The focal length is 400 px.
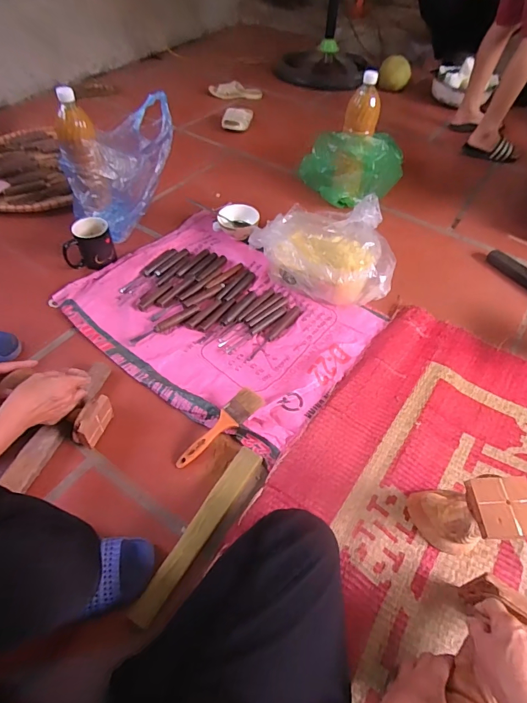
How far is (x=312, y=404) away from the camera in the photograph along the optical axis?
2.482 ft

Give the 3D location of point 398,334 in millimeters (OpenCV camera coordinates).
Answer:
(287, -36, 851)

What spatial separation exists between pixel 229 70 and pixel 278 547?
190.6cm

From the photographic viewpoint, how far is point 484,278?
994mm

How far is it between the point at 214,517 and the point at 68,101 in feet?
2.81

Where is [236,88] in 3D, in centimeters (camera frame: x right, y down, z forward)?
(-10.6, -101.9, 154.6)

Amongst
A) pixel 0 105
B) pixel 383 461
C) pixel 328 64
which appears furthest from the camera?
pixel 328 64

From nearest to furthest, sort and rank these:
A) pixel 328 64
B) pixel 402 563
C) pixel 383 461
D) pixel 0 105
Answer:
pixel 402 563 < pixel 383 461 < pixel 0 105 < pixel 328 64

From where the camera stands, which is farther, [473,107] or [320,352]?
[473,107]

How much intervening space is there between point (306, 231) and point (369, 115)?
0.37 m

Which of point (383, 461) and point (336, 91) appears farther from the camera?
point (336, 91)

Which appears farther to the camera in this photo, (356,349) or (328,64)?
(328,64)

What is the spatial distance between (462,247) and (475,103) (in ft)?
2.30

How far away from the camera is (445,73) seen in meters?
1.55

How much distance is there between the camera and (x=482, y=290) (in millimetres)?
977

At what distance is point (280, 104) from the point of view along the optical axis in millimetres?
1580

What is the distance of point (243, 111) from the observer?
1.40 metres

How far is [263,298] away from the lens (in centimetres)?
91.4

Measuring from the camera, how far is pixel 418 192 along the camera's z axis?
1.26m

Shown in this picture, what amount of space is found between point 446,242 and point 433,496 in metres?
0.72

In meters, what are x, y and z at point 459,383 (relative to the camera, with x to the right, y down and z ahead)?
(0.387, 0.064, 0.789)

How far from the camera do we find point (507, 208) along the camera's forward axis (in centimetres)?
115.7

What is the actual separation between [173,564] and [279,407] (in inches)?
12.15
